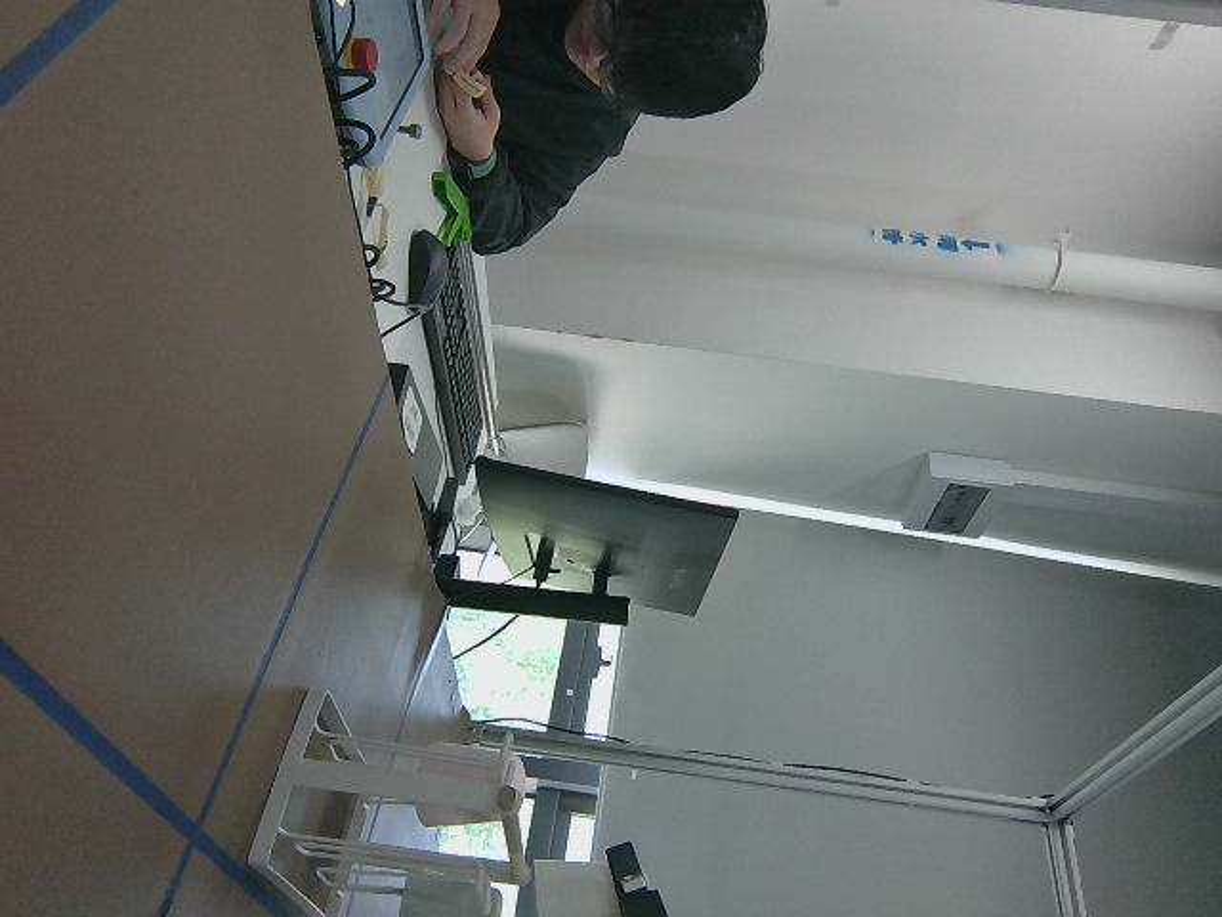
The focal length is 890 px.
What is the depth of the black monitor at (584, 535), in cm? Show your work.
Physical size ≈ 30.7 cm
Edge pixels: (488, 516), (716, 563)
Apparent size = √((716 − 488)² + (563 − 516)²) = 233 px
Distance from the camera = focal length × physical size / apparent size = 890 × 30.7 / 233 = 117.3 cm
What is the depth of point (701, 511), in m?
1.024
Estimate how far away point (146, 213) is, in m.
0.406
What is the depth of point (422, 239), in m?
1.128
